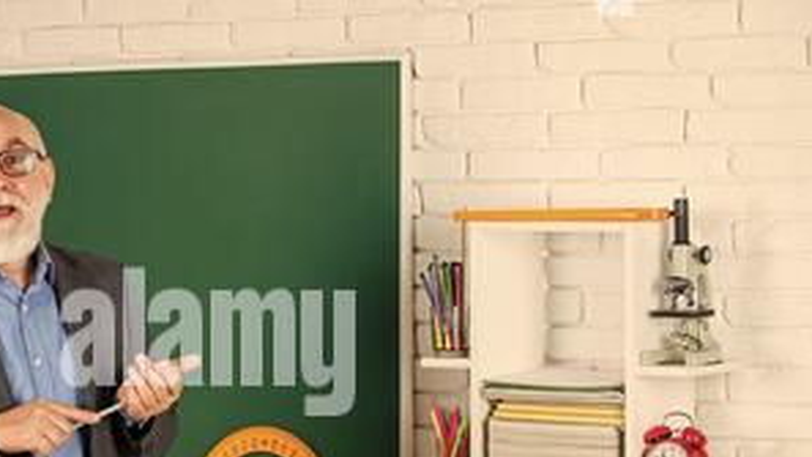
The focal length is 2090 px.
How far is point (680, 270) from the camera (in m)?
3.771
